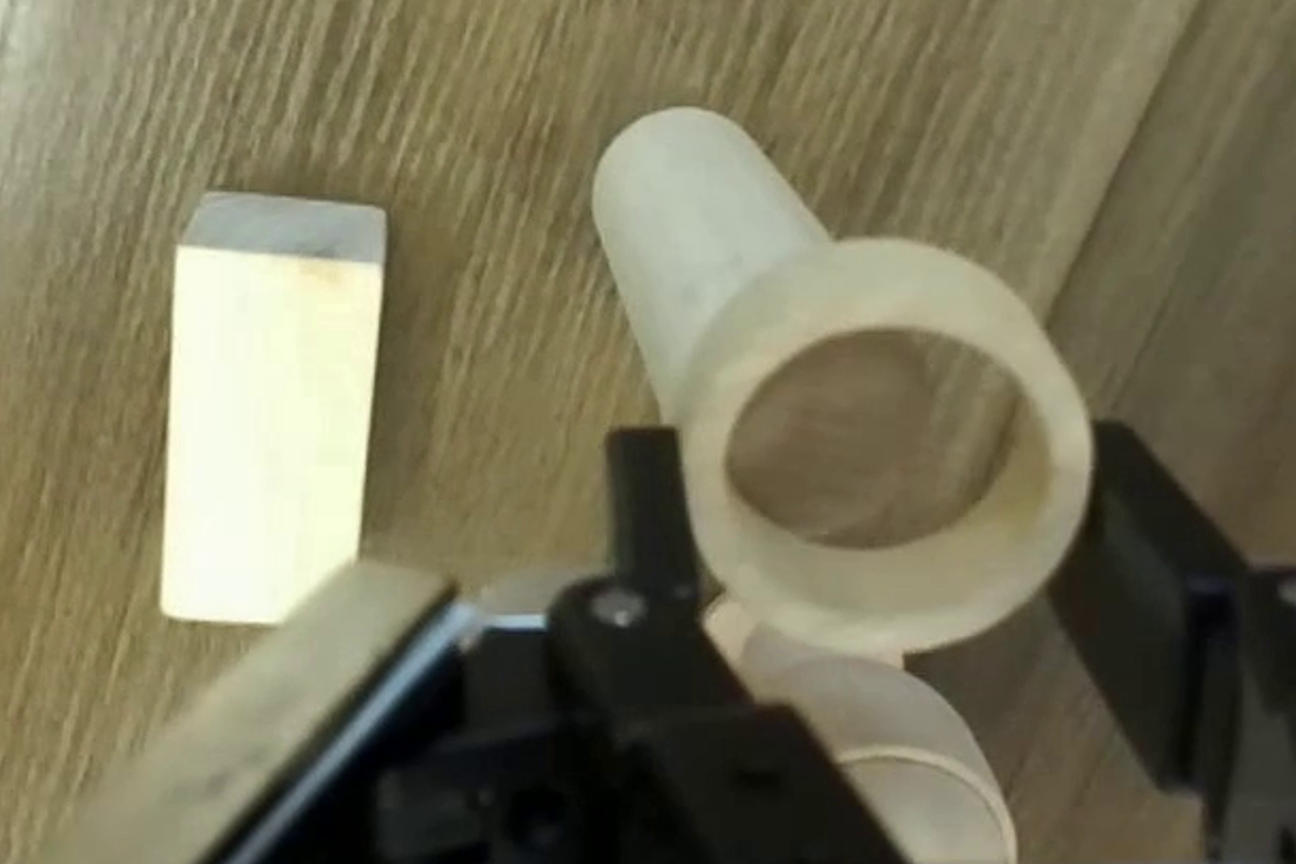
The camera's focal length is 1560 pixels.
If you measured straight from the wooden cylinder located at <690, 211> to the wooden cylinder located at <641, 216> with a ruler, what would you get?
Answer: 1.4 cm
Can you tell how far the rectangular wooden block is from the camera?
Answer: 22.7 cm
